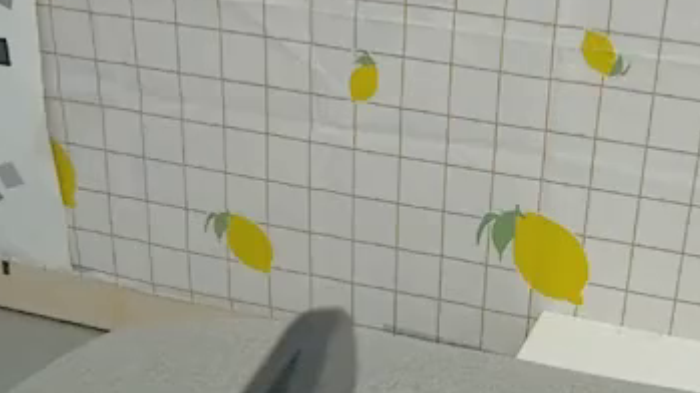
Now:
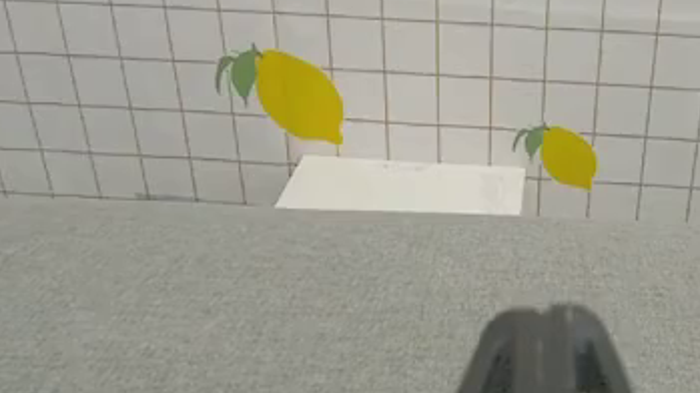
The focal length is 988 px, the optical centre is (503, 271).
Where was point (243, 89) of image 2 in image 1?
[500, 244]
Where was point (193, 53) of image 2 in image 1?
[462, 207]
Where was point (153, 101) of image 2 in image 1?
[418, 244]
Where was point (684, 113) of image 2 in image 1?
out of view
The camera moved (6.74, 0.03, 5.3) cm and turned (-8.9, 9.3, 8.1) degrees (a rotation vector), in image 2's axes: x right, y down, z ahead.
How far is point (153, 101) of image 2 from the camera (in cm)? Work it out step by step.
In image 1: (418, 244)
Lens distortion: small
Corrected for the turn = (418, 244) rotated by (8.9, -9.3, -8.1) degrees = (236, 110)
Shift in x = 236 - 153 = 83 px
Pixels from centre = 236 - 503 = -267 px
Depth = (focal length * move right - pixels from centre * move ahead) / shift = (988 * 6.74 - (-267) * 5.3) / 83 = (6659.12 - (-1415.1)) / 83 = 8074.22 / 83 = 97.3 cm
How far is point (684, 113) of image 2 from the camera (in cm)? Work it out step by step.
In image 1: out of view, so can't triangulate
Depth by eye ~ 93.2 cm
